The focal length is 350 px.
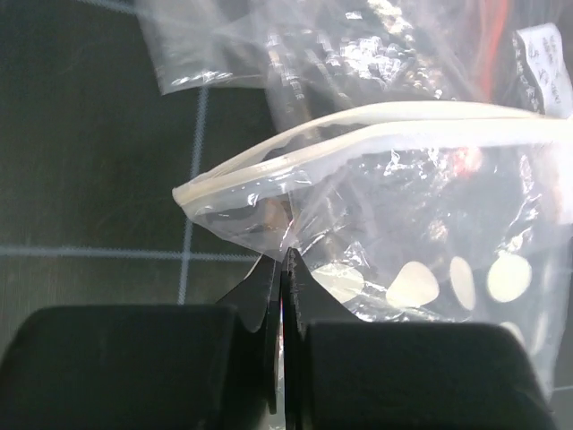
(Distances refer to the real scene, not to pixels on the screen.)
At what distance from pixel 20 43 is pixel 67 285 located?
0.101 metres

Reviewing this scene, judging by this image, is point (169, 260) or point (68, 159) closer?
point (68, 159)

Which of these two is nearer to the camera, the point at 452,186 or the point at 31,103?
the point at 31,103

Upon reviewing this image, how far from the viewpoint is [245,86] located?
0.170 meters

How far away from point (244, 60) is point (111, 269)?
0.115m

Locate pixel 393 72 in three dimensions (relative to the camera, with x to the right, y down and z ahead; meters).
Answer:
(0.058, -0.078, 0.191)

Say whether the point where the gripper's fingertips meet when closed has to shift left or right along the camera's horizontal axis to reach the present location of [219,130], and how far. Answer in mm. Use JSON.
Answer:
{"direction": "left", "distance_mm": 30}

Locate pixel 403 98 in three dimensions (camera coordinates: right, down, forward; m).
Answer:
(0.065, -0.065, 0.196)

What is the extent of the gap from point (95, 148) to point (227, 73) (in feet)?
0.224

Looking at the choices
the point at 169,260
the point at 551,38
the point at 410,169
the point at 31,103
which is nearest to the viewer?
the point at 31,103

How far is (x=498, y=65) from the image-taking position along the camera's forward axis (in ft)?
0.725

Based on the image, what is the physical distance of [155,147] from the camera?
0.526ft

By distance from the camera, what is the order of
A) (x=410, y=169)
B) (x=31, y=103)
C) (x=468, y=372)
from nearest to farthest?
(x=468, y=372)
(x=31, y=103)
(x=410, y=169)

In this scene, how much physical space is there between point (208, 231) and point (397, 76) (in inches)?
5.22

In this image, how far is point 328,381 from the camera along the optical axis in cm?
3.1

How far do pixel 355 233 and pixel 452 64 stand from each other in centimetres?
11.6

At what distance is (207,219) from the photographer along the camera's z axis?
17.1 centimetres

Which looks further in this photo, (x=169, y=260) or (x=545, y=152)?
(x=545, y=152)

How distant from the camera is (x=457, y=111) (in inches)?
7.99

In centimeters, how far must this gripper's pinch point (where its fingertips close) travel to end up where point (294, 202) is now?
4.0

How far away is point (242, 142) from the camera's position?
0.175m

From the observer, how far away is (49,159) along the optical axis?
14.6cm

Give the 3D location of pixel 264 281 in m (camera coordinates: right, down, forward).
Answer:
(-0.007, 0.019, 0.101)

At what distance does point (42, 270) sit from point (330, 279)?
137 millimetres

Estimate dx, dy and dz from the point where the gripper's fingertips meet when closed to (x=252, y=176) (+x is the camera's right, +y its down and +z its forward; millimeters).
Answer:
(-14, -36, 16)

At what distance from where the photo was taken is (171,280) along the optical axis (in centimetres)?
17.2

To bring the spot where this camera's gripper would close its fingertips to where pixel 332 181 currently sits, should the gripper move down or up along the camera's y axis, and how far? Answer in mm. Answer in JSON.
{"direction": "up", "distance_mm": 35}
